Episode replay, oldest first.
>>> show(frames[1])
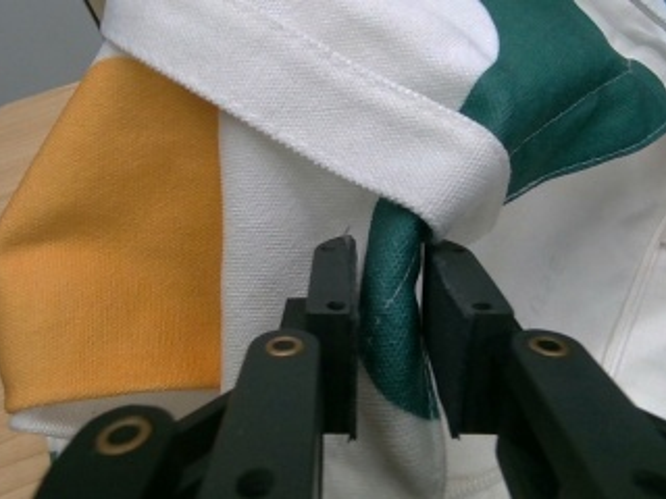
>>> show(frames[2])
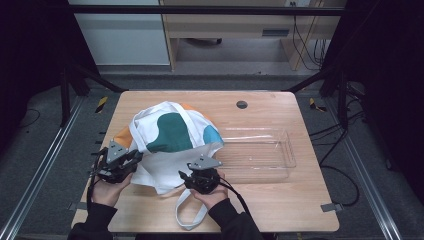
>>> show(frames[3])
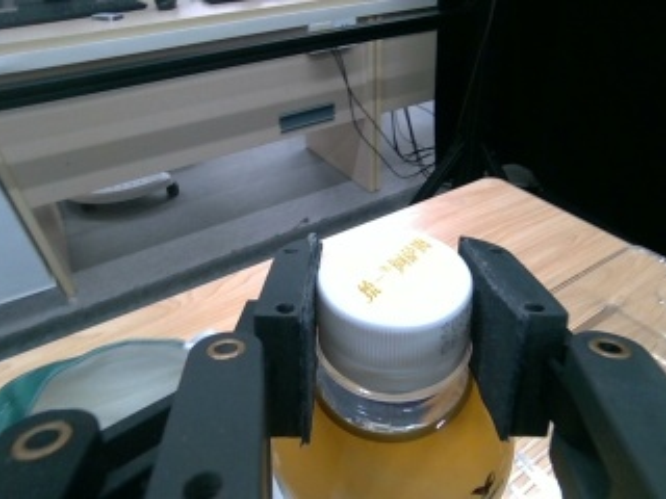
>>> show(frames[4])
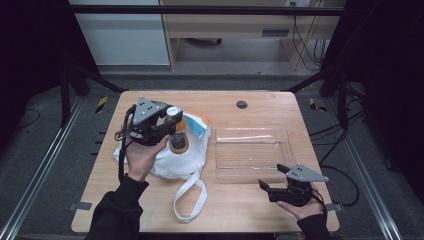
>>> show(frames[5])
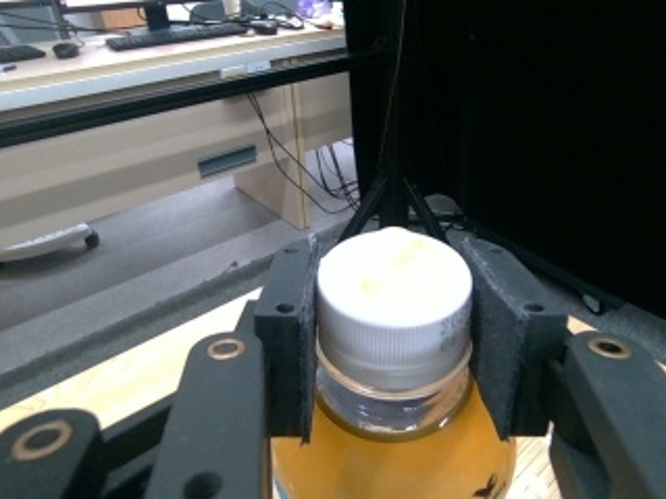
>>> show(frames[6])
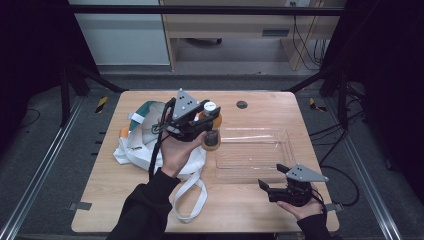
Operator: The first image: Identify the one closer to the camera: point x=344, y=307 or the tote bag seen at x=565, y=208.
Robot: Point x=344, y=307
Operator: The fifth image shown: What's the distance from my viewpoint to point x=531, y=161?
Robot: 134.5 centimetres
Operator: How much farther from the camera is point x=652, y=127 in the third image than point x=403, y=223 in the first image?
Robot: 110.3 centimetres
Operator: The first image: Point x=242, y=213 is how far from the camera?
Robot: 10.0 centimetres
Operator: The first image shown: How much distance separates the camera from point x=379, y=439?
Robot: 9.5 centimetres
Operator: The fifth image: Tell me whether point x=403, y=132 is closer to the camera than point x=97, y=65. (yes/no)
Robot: No
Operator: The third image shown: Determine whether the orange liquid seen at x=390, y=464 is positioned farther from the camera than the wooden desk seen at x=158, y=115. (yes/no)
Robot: No
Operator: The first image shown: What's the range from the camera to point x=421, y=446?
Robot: 9.3 centimetres
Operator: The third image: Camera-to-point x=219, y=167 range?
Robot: 212.0 centimetres
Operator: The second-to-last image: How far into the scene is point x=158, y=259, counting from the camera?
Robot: 171.6 centimetres
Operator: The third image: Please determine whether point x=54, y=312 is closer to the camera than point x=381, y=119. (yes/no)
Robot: Yes
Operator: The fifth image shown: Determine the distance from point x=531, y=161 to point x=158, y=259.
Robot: 134.6 centimetres
